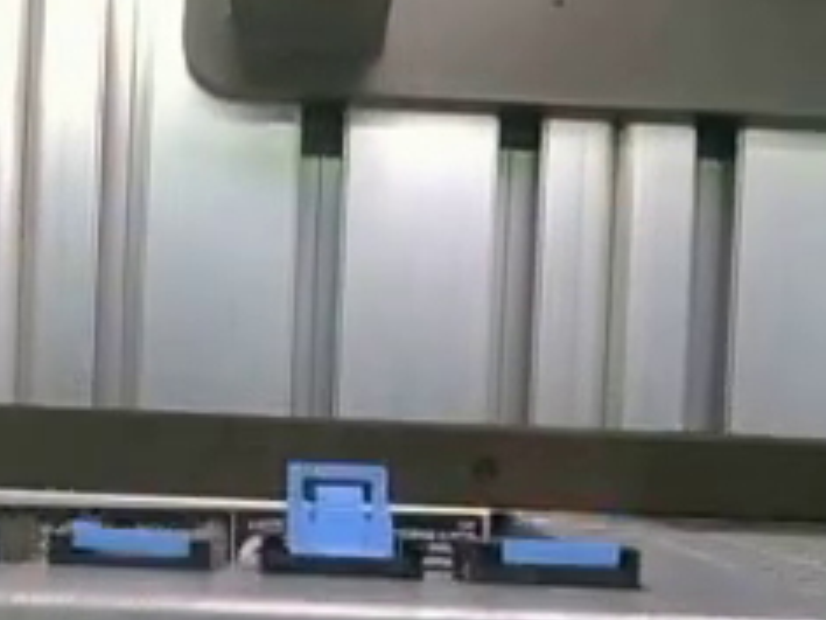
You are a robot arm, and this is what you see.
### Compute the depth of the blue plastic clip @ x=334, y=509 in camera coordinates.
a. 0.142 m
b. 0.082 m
a.

